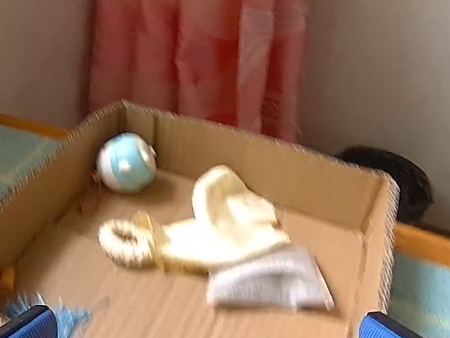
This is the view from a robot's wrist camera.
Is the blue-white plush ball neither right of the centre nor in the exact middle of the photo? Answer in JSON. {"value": "yes"}
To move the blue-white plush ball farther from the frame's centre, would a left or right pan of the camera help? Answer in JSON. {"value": "right"}
